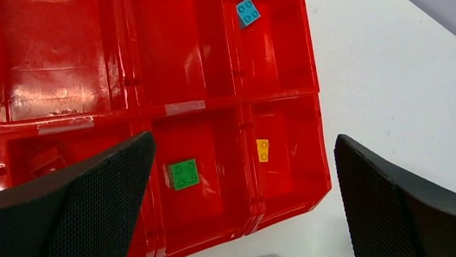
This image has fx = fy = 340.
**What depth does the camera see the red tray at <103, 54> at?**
39 cm from the camera.

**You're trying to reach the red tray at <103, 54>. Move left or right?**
My answer: left.

